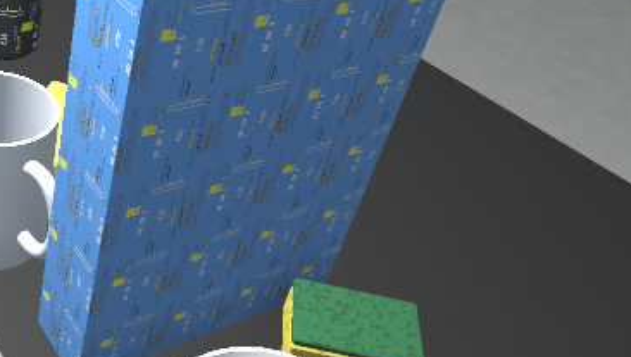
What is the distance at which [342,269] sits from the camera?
0.652 metres

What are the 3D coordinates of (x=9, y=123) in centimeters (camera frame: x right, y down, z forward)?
(-21.2, -3.8, 56.6)

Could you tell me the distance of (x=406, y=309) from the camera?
0.593 meters

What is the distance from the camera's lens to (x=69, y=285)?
1.554 feet

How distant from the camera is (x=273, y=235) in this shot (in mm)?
535

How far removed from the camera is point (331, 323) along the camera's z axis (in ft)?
1.843

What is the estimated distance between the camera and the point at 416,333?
578 millimetres

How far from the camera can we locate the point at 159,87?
1.265 ft

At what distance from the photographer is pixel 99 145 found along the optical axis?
40.7cm

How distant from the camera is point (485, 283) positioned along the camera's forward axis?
0.689m
